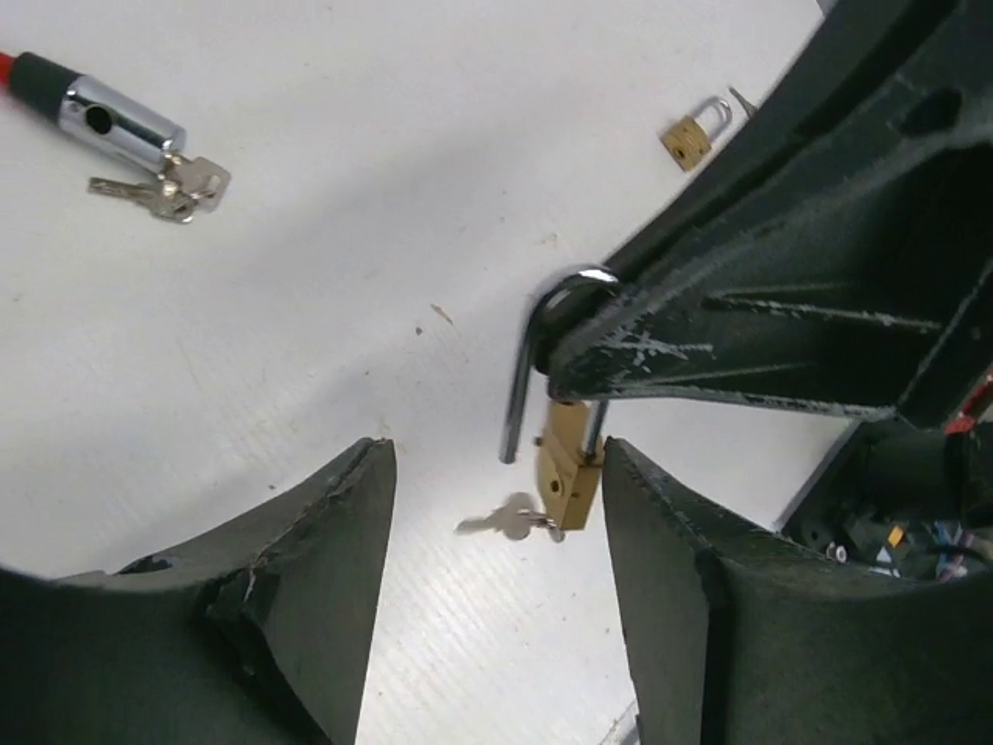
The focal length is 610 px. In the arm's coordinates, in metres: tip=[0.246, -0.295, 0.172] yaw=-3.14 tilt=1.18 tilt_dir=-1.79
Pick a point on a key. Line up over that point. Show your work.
Key: pixel (506, 522)
Spot straight below the gripper: (347, 489)
Offset right in the image ≈ 0.083 m
Offset up in the image ≈ -0.013 m
Image right, in the arm's axes = (cos(yaw), sin(yaw)) = (cos(-3.14), sin(-3.14)) = (-1.000, -0.002)
Image up, in the arm's axes = (-sin(yaw), cos(yaw)) = (0.002, -1.000)
Move = offset right × image right + offset up × image up = 0.083 × (-1.000, -0.002) + (-0.013) × (0.002, -1.000) = (-0.083, 0.013) m
Target = tip + move = (0.246, -0.295) + (-0.083, 0.013) = (0.163, -0.282) m
Length of the move = √((-0.083)² + 0.013²) = 0.084 m
Lined up before the move (within 0.02 m)? 0.084 ≥ 0.02, so no
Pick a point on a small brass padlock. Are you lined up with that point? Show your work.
Small brass padlock: pixel (571, 466)
Spot straight below the gripper: (347, 489)
Offset right in the image ≈ 0.022 m
Offset up in the image ≈ -0.002 m
Image right, in the arm's axes = (cos(yaw), sin(yaw)) = (cos(-3.14), sin(-3.14)) = (-1.000, -0.002)
Image up, in the arm's axes = (-sin(yaw), cos(yaw)) = (0.002, -1.000)
Move = offset right × image right + offset up × image up = 0.022 × (-1.000, -0.002) + (-0.002) × (0.002, -1.000) = (-0.022, 0.002) m
Target = tip + move = (0.246, -0.295) + (-0.022, 0.002) = (0.224, -0.293) m
Length of the move = √((-0.022)² + 0.002²) = 0.022 m
Lined up (within 0.02 m)? 0.022 ≥ 0.02, so no
